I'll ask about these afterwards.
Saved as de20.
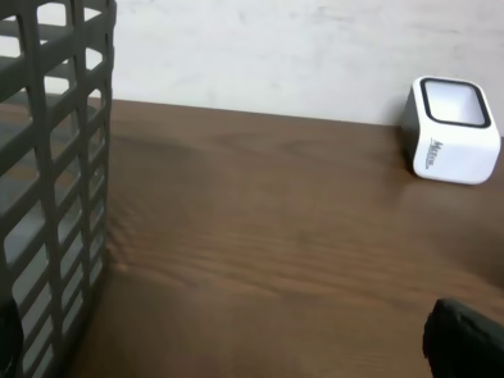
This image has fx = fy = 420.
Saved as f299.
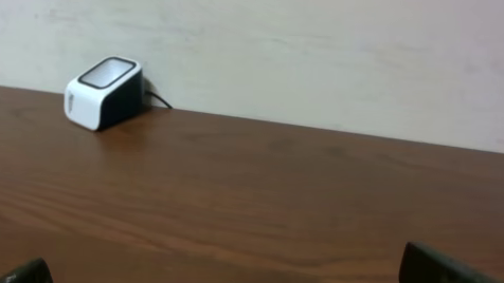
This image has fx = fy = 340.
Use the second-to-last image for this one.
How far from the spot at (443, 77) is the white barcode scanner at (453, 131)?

Roughly 14.7cm.

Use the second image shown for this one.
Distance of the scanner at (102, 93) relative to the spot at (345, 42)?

They're about 37.8cm apart.

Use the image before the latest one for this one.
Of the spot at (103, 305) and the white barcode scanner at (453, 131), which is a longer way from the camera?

the white barcode scanner at (453, 131)

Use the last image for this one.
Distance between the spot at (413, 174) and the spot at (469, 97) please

Best guess: 18.0cm.

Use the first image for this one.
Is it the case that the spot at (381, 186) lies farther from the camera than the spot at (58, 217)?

yep

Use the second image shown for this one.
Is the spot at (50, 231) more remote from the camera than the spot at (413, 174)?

nope

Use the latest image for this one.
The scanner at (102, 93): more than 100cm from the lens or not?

nope

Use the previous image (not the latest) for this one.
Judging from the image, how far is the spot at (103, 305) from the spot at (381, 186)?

Around 32.0cm, point to point.

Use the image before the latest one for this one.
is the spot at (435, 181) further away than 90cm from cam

nope

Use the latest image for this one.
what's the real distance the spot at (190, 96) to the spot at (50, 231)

About 34.4cm apart.

